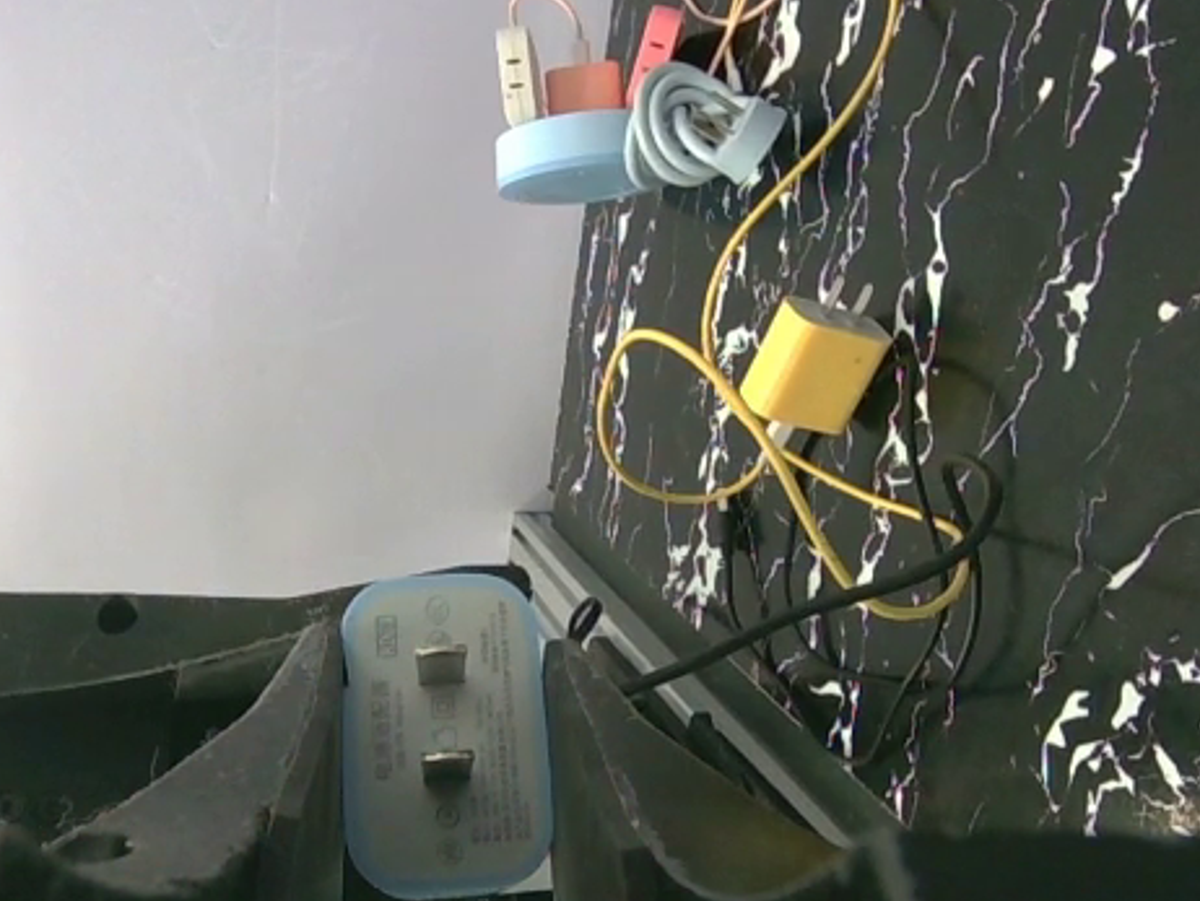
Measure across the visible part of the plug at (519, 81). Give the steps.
Real size ≈ 5.0 cm
Endpoints: (510, 26), (526, 121)
Apparent size = √((526 - 510)² + (121 - 26)²) = 96 px
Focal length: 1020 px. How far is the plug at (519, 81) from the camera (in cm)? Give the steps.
Distance = focal length × real size / apparent size = 1020 × 5.0 / 96 = 53.1 cm
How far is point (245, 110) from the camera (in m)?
0.70
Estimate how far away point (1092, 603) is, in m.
0.30
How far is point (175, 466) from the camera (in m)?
0.77
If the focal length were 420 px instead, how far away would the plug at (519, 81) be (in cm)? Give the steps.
Distance = focal length × real size / apparent size = 420 × 5.0 / 96 = 21.9 cm
